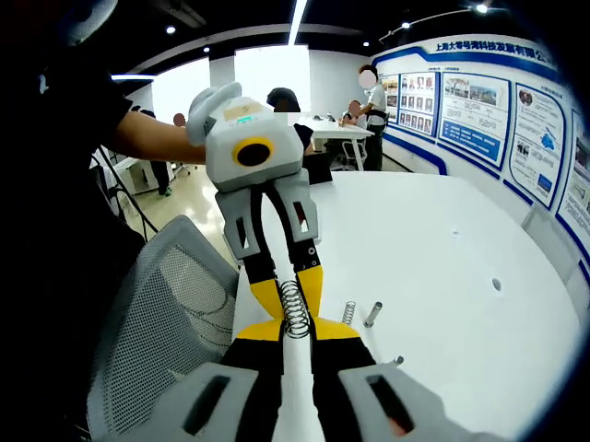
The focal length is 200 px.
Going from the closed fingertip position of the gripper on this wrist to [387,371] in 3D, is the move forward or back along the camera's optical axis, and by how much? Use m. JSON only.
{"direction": "back", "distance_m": 0.078}

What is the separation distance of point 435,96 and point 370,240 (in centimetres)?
301.6

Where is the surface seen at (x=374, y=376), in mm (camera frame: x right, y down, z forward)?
(25, 49, 47)

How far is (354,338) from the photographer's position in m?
0.076

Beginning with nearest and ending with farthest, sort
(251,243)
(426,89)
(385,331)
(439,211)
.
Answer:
(251,243), (385,331), (439,211), (426,89)

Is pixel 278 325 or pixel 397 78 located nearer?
pixel 278 325

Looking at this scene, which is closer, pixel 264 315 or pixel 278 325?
pixel 278 325

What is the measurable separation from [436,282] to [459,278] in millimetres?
76

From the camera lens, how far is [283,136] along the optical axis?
0.120m

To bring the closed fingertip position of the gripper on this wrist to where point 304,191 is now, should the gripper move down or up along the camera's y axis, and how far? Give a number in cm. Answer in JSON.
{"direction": "up", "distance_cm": 9.3}

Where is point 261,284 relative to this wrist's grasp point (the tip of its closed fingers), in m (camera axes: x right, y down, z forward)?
(-0.033, -0.017, 0.023)

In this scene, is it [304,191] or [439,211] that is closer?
[304,191]

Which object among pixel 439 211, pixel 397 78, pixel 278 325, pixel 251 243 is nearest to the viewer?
pixel 278 325

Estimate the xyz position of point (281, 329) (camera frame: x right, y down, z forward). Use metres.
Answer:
(-0.009, 0.054, 0.095)

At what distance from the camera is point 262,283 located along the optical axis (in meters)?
0.148

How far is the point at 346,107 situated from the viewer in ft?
12.971

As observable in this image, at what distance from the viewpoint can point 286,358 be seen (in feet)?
0.768

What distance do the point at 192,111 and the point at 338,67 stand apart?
5043mm

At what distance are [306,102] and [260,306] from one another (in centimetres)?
473.8

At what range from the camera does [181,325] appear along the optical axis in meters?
0.231

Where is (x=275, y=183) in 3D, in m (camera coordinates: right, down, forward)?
(-0.020, -0.038, 0.164)

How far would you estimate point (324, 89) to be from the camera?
3710 millimetres

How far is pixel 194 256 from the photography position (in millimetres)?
298

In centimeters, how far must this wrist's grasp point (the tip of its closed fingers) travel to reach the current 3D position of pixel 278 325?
3.1

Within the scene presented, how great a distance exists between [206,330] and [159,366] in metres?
0.113

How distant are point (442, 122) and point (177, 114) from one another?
476.4cm

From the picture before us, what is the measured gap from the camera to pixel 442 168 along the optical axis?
2.152 meters
